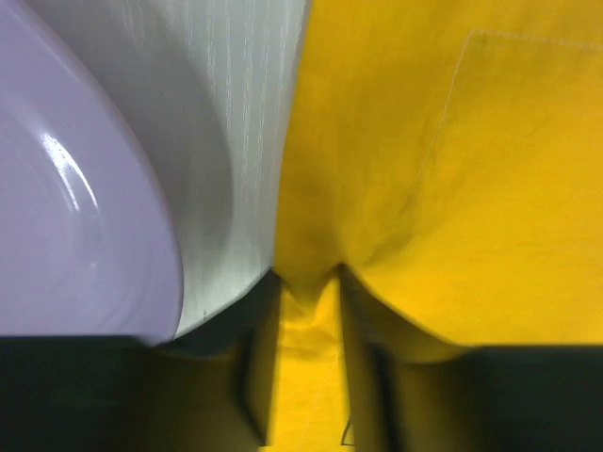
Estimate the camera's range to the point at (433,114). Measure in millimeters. 111 millimeters.
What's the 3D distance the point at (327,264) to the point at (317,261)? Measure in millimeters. 4 millimeters.
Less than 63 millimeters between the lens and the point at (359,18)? No.
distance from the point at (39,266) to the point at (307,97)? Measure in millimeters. 118 millimeters.
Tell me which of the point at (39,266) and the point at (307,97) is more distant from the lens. The point at (39,266).
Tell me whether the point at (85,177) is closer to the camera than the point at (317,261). Yes.
